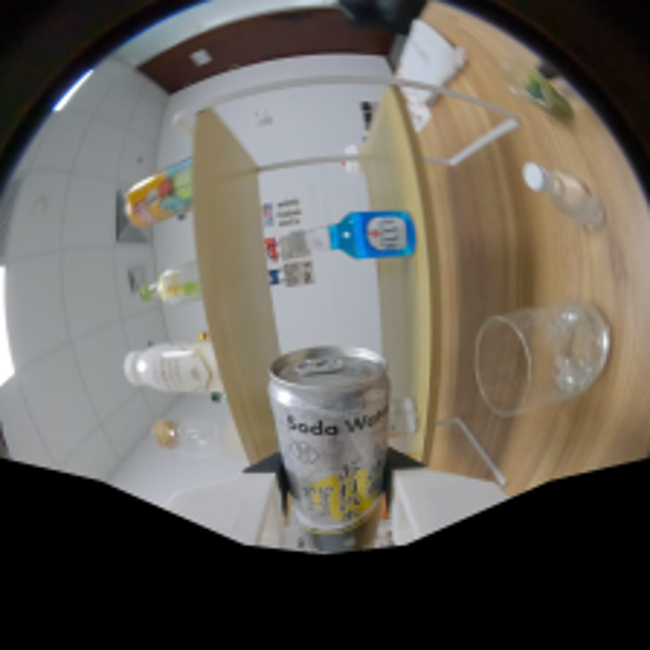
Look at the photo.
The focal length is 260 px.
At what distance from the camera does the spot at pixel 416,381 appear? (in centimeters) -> It's roughly 22.9 cm from the lens.
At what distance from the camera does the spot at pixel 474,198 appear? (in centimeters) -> The spot at pixel 474,198 sits about 29.4 cm away.
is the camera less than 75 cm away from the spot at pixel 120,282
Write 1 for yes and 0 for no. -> 0
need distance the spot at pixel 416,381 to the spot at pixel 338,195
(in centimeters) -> About 193.2 cm apart.
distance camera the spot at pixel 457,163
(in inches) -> That's 12.1 in.
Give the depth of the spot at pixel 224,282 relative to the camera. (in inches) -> I'd say 7.8 in.
